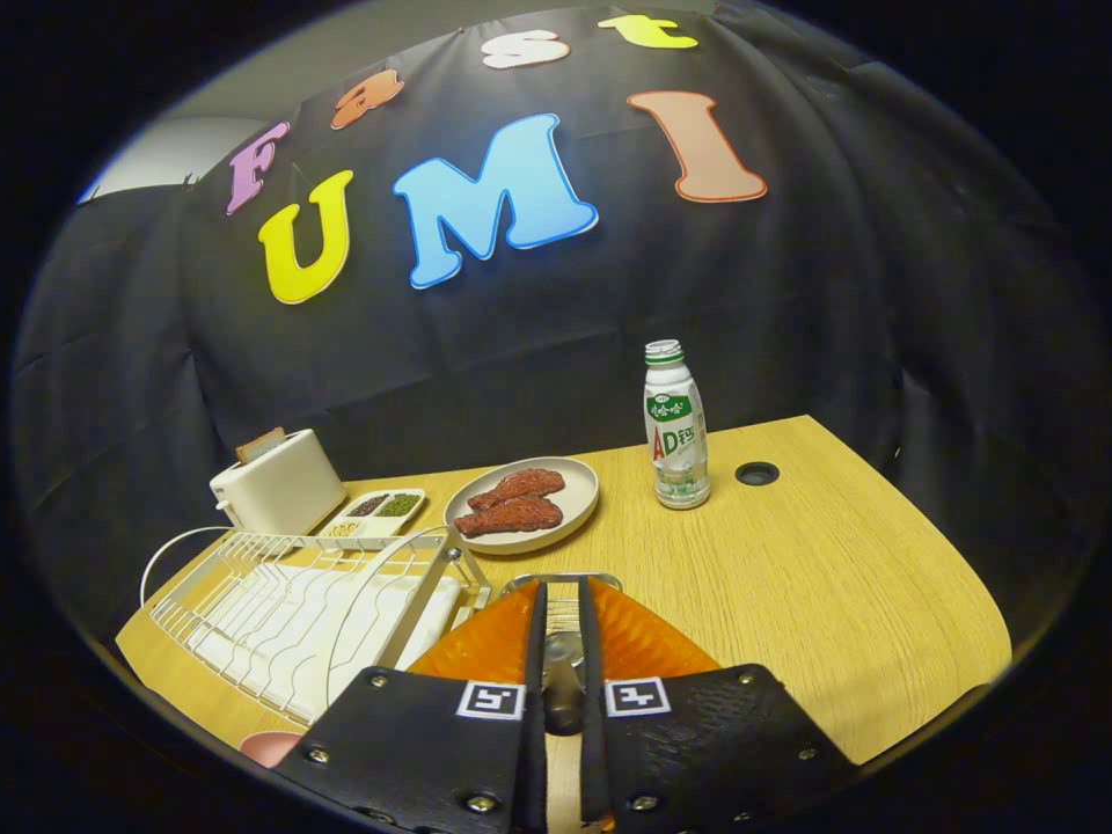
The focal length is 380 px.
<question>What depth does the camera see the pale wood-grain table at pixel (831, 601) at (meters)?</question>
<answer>About 0.204 m.</answer>
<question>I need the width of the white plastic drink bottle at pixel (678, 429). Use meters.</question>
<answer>About 0.058 m.</answer>
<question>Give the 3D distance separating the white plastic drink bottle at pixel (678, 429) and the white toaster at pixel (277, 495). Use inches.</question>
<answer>About 22.3 in.</answer>
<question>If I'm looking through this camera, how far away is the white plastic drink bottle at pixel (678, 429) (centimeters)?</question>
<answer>About 34.4 cm.</answer>
